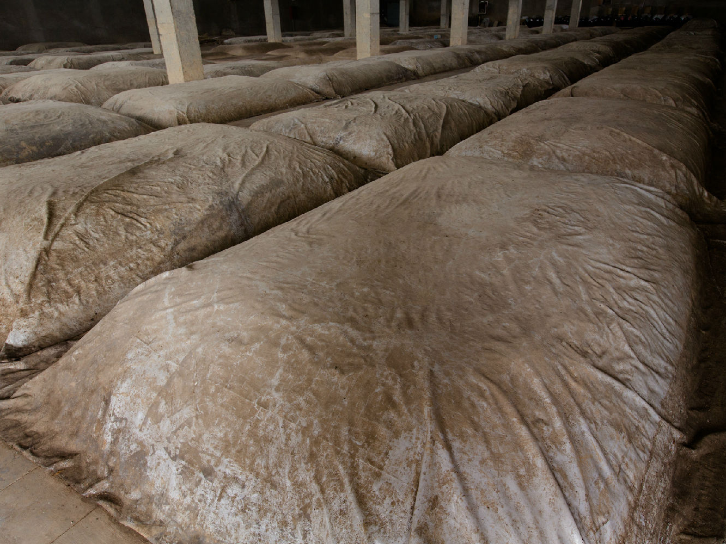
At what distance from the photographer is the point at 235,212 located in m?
1.78

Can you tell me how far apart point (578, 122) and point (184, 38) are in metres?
4.07

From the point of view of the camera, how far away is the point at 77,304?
4.72ft

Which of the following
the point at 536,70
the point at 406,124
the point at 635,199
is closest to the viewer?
the point at 635,199

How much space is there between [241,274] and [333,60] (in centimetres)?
693

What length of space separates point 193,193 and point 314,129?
1.01 metres

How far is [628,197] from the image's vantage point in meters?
1.48

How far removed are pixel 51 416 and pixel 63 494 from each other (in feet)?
0.75

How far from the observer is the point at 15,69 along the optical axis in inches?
224

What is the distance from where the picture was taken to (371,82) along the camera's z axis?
4499mm

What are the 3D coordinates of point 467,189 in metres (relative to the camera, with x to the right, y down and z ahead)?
(0.39, -0.31, 1.57)

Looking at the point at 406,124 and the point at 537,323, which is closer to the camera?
the point at 537,323

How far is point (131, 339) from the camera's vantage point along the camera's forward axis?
1.05m

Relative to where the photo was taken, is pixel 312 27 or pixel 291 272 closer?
pixel 291 272

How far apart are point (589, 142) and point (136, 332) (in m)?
1.97

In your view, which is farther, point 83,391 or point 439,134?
point 439,134

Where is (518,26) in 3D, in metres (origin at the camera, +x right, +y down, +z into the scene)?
(3.63, -5.72, 9.88)

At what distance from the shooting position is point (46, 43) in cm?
1004

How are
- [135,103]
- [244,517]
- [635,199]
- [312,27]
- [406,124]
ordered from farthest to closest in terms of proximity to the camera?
[312,27] → [135,103] → [406,124] → [635,199] → [244,517]

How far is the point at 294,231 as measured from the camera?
4.51 ft

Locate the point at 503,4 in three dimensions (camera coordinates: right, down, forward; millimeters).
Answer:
(6838, -13054, 20615)

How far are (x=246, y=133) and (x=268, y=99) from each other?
4.85ft

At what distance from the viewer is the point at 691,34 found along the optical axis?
8.74 m
